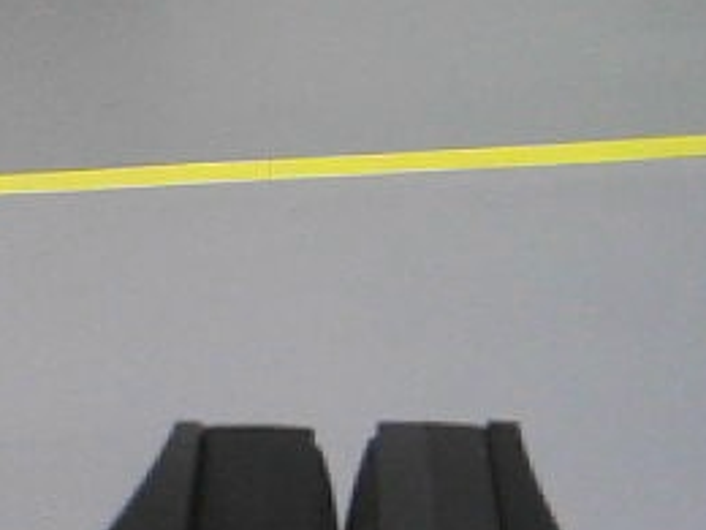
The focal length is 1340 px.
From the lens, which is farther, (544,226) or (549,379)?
(544,226)

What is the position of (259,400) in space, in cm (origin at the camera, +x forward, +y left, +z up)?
(147.3, 10.3, -14.8)

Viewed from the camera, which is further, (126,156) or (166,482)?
(126,156)

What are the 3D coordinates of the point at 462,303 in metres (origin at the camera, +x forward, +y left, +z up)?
(1.591, -0.129, -0.045)

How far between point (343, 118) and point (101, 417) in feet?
2.24

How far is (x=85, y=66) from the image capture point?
215.9 centimetres

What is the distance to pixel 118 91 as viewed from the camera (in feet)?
6.83

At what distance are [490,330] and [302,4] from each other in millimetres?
957

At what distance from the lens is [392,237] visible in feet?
5.60

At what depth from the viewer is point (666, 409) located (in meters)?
1.42

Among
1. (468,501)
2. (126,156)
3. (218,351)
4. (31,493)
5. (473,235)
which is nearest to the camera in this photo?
(468,501)

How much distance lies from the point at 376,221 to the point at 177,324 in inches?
12.02

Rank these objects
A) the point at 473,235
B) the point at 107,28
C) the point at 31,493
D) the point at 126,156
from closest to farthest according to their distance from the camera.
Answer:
the point at 31,493
the point at 473,235
the point at 126,156
the point at 107,28

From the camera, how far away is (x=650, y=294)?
5.174 feet

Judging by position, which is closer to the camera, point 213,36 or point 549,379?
point 549,379

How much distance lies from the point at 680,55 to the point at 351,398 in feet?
3.00

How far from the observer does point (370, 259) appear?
1671mm

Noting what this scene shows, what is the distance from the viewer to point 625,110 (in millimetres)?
1941

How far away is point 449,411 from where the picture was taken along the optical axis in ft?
4.69

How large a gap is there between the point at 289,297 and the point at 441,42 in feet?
2.32

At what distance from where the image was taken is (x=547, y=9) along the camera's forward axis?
2228 mm

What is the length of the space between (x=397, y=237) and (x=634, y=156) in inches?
14.43

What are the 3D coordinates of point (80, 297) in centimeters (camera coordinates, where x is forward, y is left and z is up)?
(165.2, 33.6, -4.0)
